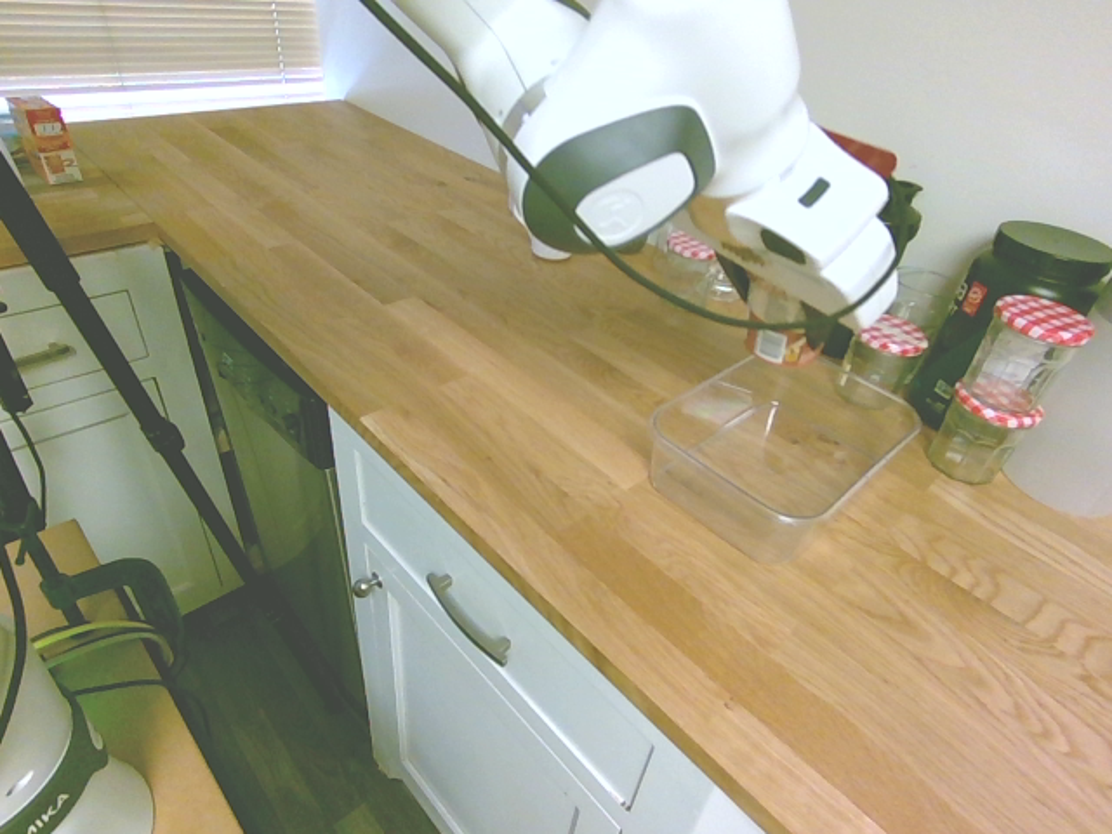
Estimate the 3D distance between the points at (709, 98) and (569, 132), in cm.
7.5
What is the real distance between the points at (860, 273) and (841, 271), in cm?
1.5
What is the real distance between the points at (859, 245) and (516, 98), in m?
0.224
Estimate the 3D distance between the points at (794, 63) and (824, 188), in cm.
7.7
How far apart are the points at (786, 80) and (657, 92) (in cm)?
7.4
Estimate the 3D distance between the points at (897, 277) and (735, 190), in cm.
13.0
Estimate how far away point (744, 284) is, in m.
0.585
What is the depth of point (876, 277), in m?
0.433
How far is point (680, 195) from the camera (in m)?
0.377
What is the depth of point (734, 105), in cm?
35.8
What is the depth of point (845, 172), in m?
0.408
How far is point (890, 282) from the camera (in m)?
0.446
